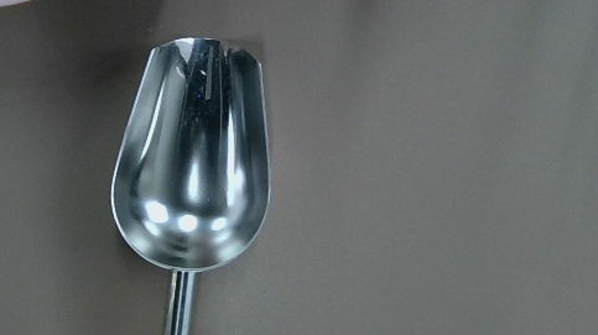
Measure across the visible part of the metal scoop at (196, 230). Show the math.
Physical size ≈ 8.6 cm
Opposite edges: (113, 206), (248, 245)
Size in pixels = sqrt((248 - 113)^2 + (245 - 206)^2) = 141 px
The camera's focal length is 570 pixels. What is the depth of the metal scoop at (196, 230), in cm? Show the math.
Depth = focal length * physical size / size in pixels = 570 * 8.6 / 141 = 34.8 cm
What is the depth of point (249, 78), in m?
0.364
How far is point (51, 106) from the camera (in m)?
0.382
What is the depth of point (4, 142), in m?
0.386
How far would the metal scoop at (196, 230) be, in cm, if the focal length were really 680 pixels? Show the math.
Depth = focal length * physical size / size in pixels = 680 * 8.6 / 141 = 41.5 cm
